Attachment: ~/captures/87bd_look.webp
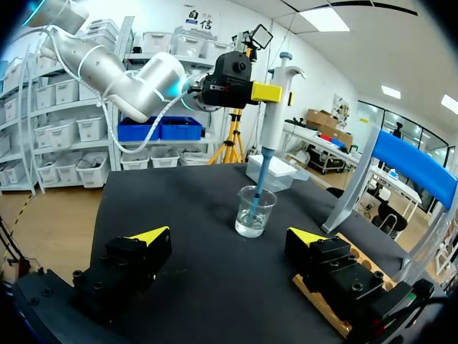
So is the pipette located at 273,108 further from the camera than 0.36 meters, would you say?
no
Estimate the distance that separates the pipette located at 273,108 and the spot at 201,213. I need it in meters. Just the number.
0.25
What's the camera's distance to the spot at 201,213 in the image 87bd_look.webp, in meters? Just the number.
0.33
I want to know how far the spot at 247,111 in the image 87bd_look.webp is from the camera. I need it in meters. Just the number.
2.36
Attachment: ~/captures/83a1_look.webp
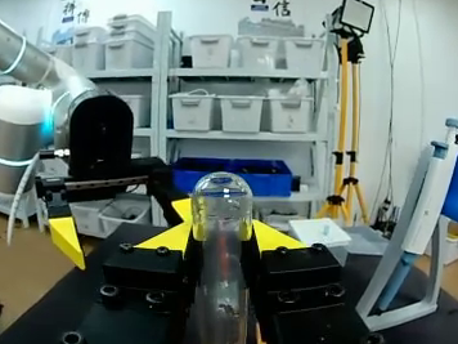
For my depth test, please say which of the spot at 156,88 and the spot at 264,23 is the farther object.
spot at 264,23
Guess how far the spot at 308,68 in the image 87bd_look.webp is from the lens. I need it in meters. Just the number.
2.52
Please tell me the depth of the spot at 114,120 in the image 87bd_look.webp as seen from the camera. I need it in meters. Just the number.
1.18
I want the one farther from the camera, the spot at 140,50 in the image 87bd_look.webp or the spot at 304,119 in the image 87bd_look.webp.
spot at 304,119 in the image 87bd_look.webp
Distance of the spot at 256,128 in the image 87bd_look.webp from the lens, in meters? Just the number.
2.57
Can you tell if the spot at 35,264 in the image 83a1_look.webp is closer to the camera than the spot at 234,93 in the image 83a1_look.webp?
yes
